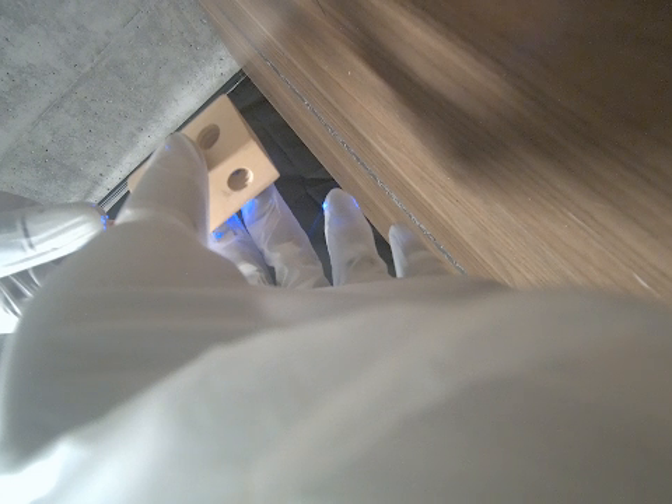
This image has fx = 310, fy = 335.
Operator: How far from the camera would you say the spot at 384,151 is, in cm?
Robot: ~29.1 centimetres
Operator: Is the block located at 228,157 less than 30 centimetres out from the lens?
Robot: Yes
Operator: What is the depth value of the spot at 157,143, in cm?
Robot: ~86.4 centimetres
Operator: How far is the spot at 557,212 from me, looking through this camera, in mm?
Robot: ~150 millimetres
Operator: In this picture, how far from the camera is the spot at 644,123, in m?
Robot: ~0.096 metres
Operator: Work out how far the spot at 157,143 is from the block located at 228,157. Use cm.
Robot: ~92.2 centimetres
